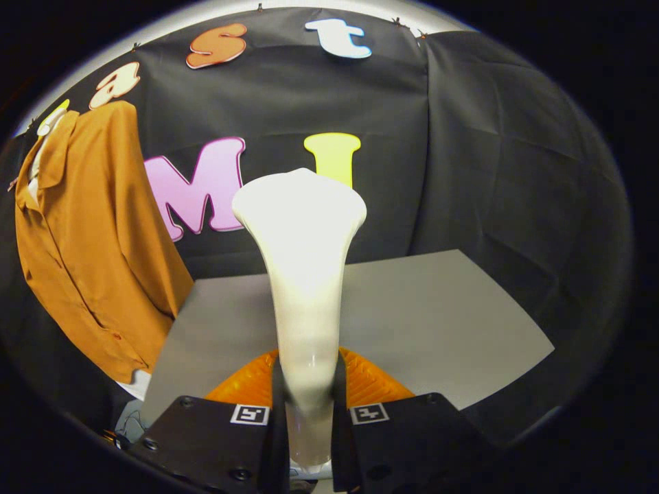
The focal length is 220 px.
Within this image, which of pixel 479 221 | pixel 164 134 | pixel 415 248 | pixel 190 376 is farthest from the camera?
pixel 415 248

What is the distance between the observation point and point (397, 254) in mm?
827

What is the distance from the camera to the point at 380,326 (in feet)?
0.898

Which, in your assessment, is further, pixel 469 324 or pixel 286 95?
pixel 286 95

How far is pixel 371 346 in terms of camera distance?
24.5 cm

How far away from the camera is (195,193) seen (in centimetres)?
54.7

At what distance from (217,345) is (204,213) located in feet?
1.603

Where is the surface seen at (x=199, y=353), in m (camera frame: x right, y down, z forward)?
(-0.166, 0.157, 0.225)

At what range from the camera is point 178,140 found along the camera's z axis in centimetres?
45.5

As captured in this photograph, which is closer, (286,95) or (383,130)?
(286,95)

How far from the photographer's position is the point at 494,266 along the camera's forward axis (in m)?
0.541

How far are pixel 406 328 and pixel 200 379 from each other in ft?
0.883

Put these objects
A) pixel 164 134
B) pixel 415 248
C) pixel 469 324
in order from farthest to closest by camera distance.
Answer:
pixel 415 248, pixel 164 134, pixel 469 324

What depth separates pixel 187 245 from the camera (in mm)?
618

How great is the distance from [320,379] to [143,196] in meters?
0.294

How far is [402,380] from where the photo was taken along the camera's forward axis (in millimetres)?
197

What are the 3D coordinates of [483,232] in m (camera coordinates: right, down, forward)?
(0.467, -0.054, 0.564)

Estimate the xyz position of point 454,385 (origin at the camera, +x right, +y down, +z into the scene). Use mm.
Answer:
(147, 175, 178)

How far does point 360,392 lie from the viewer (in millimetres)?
82

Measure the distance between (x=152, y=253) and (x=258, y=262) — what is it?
48.4cm

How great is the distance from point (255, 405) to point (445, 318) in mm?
286

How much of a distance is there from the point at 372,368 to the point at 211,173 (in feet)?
2.090

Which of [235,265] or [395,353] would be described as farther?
[235,265]
